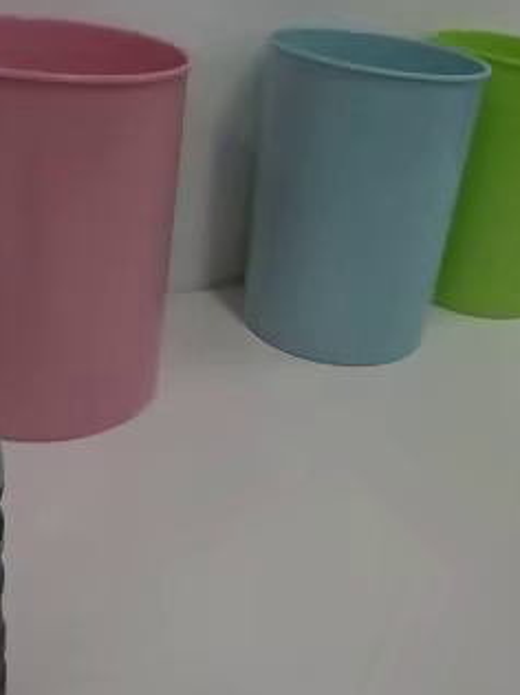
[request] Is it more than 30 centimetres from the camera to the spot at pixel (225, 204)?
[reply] Yes
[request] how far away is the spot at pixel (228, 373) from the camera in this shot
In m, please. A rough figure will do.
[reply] Approx. 0.63 metres
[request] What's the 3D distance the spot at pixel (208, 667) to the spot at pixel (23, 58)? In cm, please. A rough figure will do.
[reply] Approx. 38 centimetres
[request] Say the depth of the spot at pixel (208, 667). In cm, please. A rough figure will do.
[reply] Approx. 39 centimetres
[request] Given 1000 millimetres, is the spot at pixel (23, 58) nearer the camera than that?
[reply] Yes
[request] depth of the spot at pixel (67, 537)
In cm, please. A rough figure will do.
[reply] Approx. 47 centimetres
